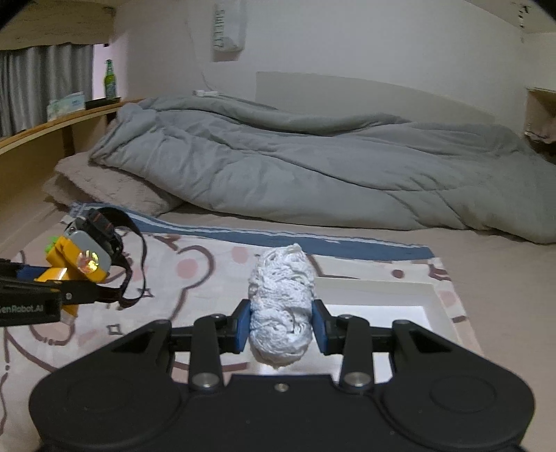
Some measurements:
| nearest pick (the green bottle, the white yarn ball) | the white yarn ball |
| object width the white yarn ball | 3.1 cm |
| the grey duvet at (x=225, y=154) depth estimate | 71.2 cm |
